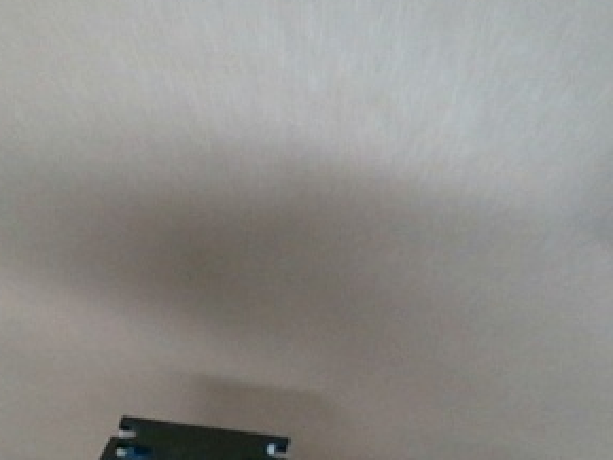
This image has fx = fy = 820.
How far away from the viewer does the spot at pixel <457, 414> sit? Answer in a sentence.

The distance between the lens and the spot at pixel <457, 414> is 8.6 in.

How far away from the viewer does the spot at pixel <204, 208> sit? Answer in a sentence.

The distance between the lens and the spot at pixel <204, 208> is 8.3 in.

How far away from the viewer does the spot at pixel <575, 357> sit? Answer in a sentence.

The distance between the lens and the spot at pixel <575, 357> is 8.5 in.

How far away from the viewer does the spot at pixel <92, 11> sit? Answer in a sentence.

The distance between the lens and the spot at pixel <92, 11> is 8.1 in.

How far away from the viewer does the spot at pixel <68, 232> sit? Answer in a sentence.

The distance between the lens and the spot at pixel <68, 232> is 8.3 in.

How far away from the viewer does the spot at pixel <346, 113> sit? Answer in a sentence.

The distance between the lens and the spot at pixel <346, 113> is 8.2 in.

